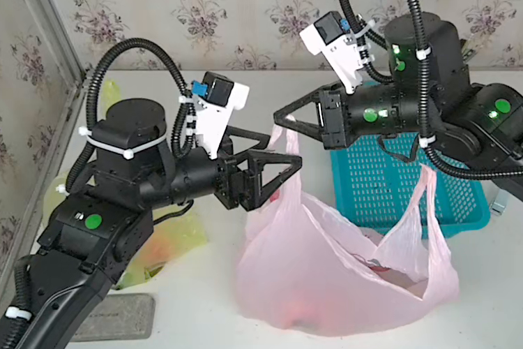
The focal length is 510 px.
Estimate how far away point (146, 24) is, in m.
1.150
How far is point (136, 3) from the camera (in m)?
1.103
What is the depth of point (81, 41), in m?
1.186
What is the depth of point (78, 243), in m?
0.476
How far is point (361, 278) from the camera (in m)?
0.638
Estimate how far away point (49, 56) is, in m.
1.148
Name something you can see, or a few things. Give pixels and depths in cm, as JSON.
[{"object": "grey eraser block", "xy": [127, 316], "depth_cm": 82.0}]
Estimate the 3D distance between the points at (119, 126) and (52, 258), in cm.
13.2
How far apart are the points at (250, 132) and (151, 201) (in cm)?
16.1
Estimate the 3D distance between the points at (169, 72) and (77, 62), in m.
0.772
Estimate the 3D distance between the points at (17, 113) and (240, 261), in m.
0.607
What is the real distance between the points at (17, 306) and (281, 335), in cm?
48.6
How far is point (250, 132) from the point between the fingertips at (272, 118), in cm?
5.1
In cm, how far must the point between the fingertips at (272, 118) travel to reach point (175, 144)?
12.7
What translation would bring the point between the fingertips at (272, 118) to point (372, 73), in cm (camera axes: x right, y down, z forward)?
11.5, -5.0, -4.4
